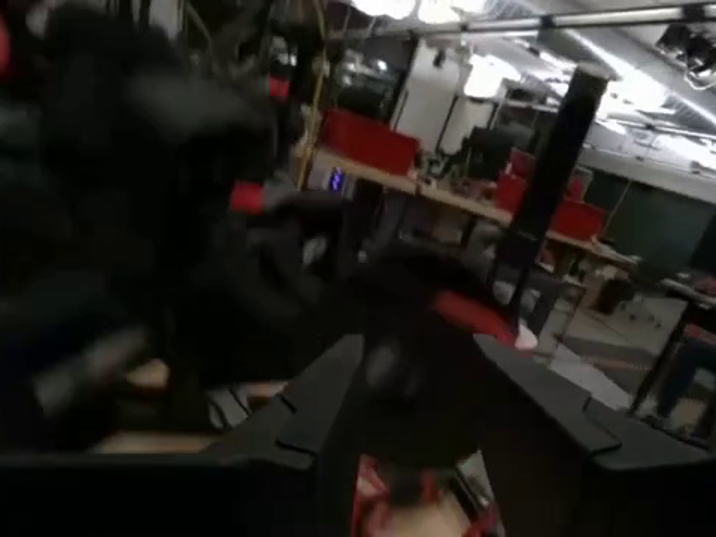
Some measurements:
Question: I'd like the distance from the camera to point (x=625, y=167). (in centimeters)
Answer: 503.3 centimeters.

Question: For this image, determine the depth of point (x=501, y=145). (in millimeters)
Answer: 4015 millimeters.

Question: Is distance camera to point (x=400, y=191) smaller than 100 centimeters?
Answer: No.

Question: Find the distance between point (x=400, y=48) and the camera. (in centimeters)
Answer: 534.7 centimeters.

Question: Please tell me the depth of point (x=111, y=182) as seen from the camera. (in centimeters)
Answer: 19.3 centimeters.

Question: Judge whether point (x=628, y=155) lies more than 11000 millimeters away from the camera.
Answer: No.

